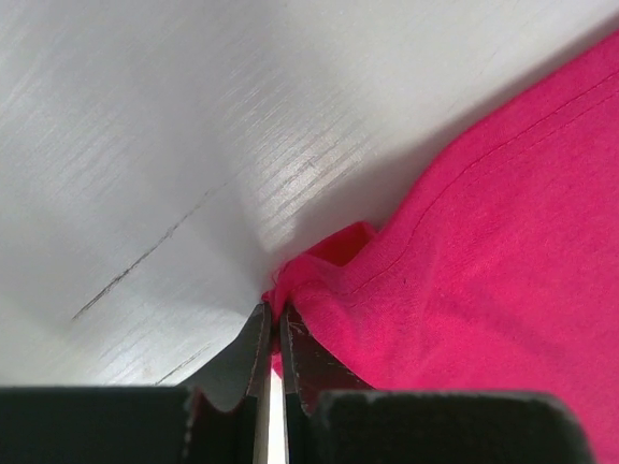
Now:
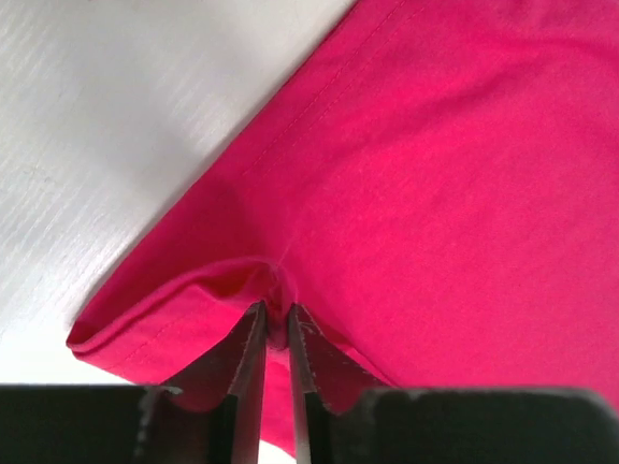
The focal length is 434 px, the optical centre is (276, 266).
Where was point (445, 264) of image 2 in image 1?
out of view
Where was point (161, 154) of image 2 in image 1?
out of view
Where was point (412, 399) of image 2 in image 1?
on the gripper
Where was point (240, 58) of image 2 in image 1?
out of view
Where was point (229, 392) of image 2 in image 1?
on the gripper
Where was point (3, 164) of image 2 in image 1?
out of view
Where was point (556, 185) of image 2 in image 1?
out of view
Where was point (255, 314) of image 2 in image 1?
on the gripper
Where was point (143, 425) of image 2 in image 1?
on the gripper
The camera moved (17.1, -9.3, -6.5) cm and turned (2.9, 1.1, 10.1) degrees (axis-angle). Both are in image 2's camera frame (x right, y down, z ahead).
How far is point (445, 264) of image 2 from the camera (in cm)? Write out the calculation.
In image 1: out of view, so can't triangulate
Depth ≈ 23.9 cm
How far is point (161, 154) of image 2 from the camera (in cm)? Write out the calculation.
In image 1: out of view, so can't triangulate
Depth ≈ 17.4 cm
